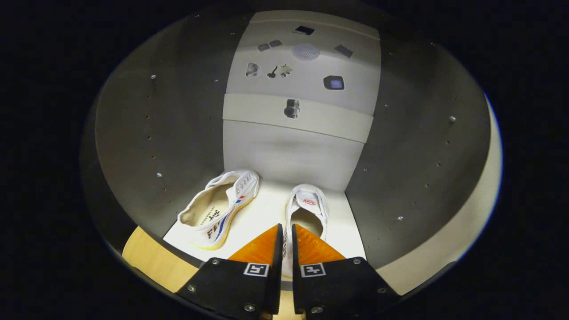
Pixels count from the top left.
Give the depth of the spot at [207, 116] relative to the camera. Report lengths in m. 0.262 metres
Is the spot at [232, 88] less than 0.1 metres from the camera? no
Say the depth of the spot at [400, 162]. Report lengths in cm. 17.5 centimetres
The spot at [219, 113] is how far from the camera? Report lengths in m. 0.305 metres
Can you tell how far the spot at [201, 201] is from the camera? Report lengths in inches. 8.1 inches
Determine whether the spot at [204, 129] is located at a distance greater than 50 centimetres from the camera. no
